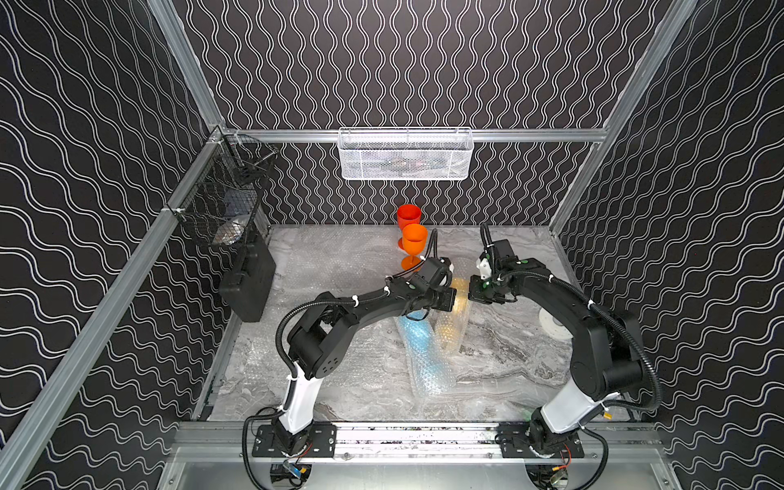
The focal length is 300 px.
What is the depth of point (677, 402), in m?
0.713
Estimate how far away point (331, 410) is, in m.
0.807
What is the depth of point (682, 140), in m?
0.703
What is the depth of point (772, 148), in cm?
52.2
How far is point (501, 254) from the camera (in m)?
0.741
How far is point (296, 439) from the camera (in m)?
0.656
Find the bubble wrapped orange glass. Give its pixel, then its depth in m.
(379, 367), 0.878 m
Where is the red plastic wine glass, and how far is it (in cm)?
(409, 213), 108.4 cm
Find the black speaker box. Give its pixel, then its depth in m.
(246, 288), 0.830 m
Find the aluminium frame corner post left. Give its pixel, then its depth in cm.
(202, 90), 83.0 cm
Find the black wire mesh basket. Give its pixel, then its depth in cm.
(219, 205), 95.5 cm
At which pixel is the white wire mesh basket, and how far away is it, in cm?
(392, 150), 61.0 cm
